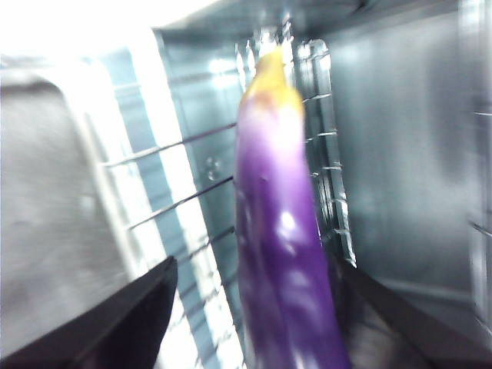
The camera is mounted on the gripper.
### what's the in-plane offset to the eggplant at pixel (x=280, y=231) from the tool tip's line
Report lengths in millimeters. No need to be exact. Use signs: + is right and up.
(9, 13)

